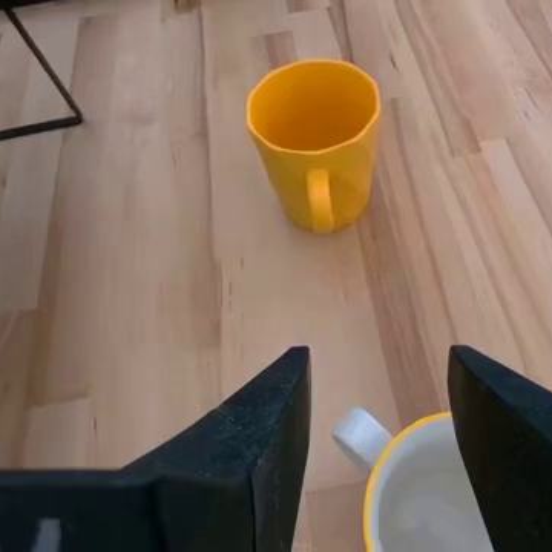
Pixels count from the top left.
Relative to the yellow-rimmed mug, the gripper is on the left.
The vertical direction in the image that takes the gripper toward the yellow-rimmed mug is down.
